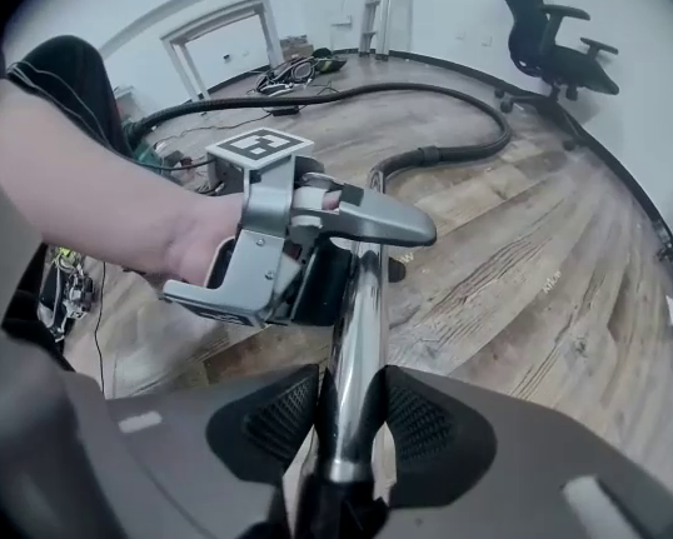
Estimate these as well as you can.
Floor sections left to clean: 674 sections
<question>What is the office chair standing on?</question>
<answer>The wood-look floor</answer>
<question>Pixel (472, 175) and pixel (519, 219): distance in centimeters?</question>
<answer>~16.3 centimetres.</answer>
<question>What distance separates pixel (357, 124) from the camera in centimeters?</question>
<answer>~56.2 centimetres.</answer>
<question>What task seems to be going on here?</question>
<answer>Someone seems to be vacuuming the floor using hand-held grippers.</answer>
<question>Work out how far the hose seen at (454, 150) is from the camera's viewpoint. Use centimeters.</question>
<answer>~39.9 centimetres.</answer>
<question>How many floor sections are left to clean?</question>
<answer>There are 674 sections left to clean.</answer>
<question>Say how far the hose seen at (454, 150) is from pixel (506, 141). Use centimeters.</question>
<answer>~31.5 centimetres.</answer>
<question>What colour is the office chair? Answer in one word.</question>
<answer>Black</answer>
